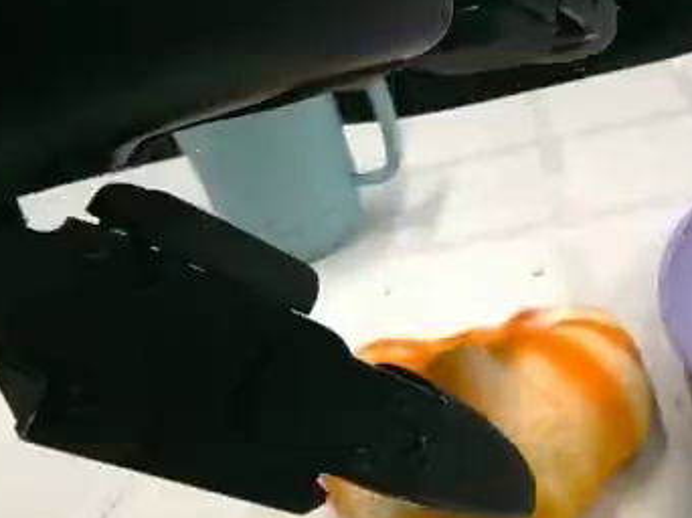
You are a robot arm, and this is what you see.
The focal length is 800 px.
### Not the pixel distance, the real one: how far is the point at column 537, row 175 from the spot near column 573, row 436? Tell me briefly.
Straight line: 22.1 centimeters.

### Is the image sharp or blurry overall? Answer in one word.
Blurry

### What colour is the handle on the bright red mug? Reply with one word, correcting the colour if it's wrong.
Blue

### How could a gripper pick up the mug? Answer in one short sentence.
Grip it by the handle or around its sides, and keep it upright in case it holds liquid.

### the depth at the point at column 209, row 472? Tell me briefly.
About 9.7 centimeters from the camera.

